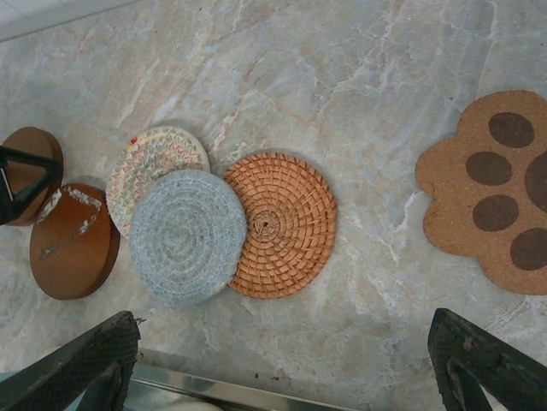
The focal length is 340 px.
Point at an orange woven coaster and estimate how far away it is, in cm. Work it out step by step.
Location: (282, 224)
Endpoints: (278, 152), (285, 295)
Span in pixels = √((285 - 278)² + (295 - 152)²) = 143 px
Real span ≈ 10.3 cm
Distance from the camera = focal length × real span / span in pixels = 340 × 10.3 / 143 = 24.5 cm
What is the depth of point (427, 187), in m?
0.21
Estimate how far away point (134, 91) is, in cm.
32.6
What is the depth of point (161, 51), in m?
0.32
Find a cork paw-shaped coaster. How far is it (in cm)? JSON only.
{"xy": [496, 188], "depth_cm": 19.4}
